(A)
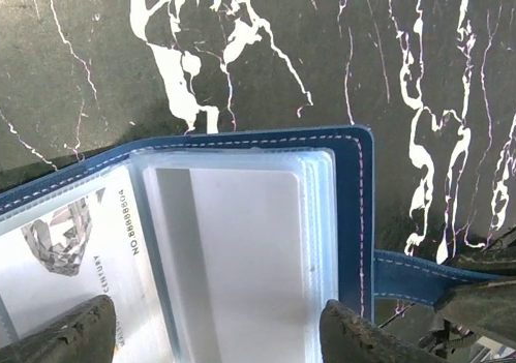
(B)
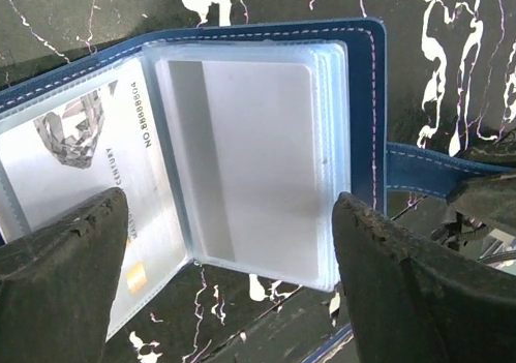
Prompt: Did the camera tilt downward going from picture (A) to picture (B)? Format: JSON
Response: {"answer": "yes"}

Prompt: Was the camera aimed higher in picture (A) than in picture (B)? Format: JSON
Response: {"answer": "yes"}

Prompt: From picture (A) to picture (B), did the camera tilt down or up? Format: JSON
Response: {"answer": "down"}

